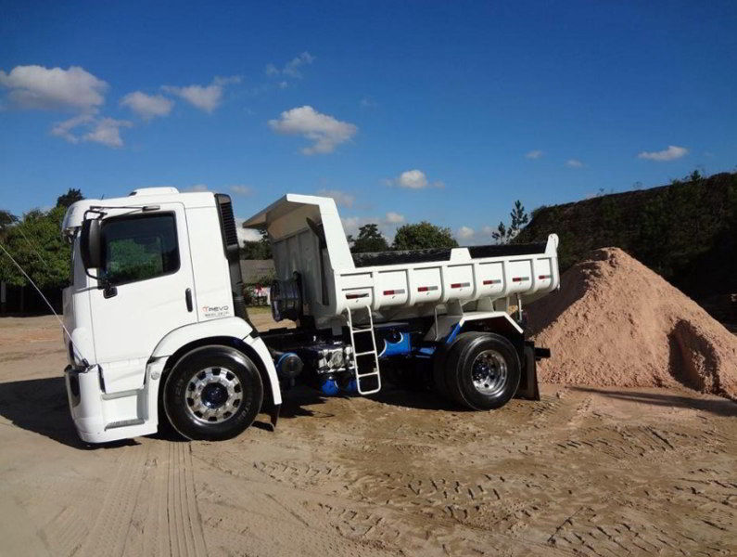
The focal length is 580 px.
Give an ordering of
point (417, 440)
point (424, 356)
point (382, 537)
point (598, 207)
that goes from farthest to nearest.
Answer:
point (598, 207) → point (424, 356) → point (417, 440) → point (382, 537)

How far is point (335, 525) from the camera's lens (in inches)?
172

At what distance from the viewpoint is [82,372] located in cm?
602

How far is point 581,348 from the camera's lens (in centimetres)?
983

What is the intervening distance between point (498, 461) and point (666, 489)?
4.87ft

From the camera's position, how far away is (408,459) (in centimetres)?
594

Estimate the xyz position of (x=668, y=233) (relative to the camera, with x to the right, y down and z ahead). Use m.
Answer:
(11.78, -1.76, 22.92)

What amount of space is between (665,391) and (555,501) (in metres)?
5.09

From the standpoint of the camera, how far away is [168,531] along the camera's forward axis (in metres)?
4.32

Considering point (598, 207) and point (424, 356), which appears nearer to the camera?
point (424, 356)

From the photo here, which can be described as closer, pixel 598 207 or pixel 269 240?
pixel 269 240

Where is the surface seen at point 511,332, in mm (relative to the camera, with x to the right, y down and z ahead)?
(2038, 774, 8344)

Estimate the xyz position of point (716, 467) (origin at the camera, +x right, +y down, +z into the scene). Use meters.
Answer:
(3.30, 1.79, 5.55)

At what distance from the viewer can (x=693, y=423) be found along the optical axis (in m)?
7.09

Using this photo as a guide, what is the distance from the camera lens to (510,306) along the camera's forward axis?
881 centimetres

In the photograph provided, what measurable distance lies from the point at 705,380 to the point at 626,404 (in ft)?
5.48

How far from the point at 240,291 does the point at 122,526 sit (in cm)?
300

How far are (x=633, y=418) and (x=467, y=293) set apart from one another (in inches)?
102

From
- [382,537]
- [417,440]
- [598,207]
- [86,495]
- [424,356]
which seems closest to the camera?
[382,537]

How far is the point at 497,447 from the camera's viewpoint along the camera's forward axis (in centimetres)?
625

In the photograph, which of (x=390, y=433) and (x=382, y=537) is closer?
(x=382, y=537)

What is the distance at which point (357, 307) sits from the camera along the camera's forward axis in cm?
719

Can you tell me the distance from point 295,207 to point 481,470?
3980 millimetres
